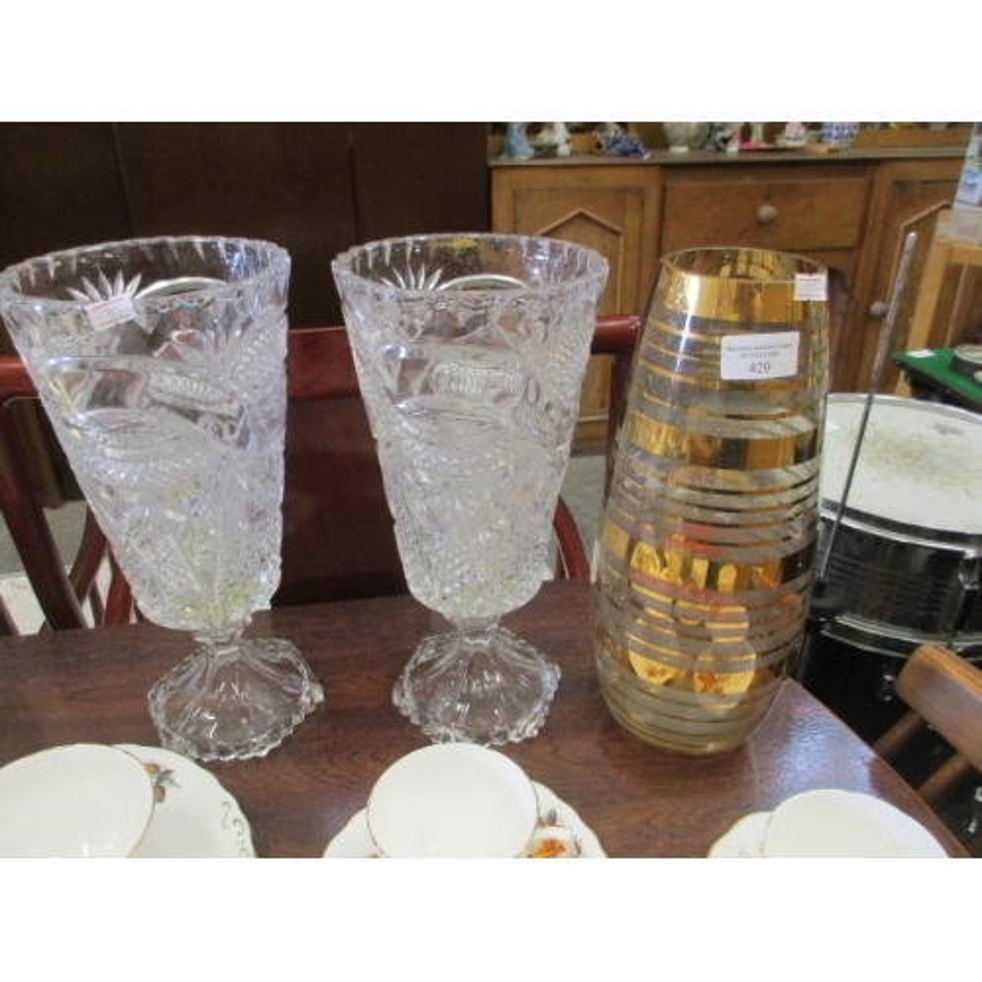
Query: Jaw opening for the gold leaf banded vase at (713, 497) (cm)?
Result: Approximately 11.2 centimetres
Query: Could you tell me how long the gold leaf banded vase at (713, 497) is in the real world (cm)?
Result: Approximately 27.3 centimetres
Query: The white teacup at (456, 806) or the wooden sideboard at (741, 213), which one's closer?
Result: The white teacup
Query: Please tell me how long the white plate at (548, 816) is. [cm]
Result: Approximately 14.4 centimetres
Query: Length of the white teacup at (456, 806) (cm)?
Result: Approximately 11.0 centimetres
